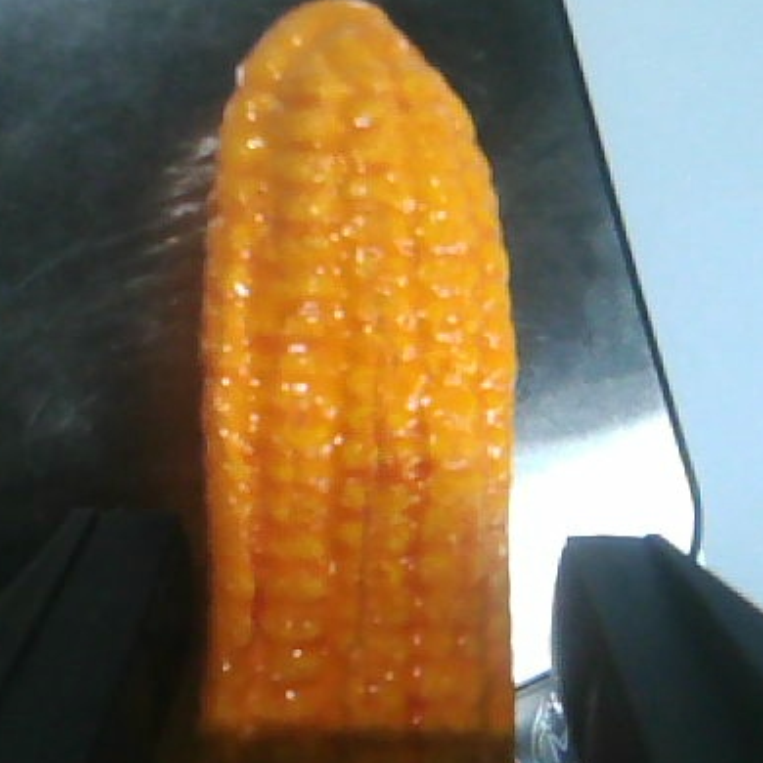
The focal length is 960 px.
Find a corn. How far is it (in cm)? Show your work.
Pixel: (362, 357)
Endpoints: (206, 439), (509, 443)
Span in the image = sqrt((509 - 206)^2 + (443 - 439)^2) = 303 px
Real span: about 3.5 cm
Depth = focal length * real span / span in the image = 960 * 3.5 / 303 = 11.1 cm
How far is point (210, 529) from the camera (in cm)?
10.7
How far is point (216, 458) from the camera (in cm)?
10.5
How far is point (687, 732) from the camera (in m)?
0.081
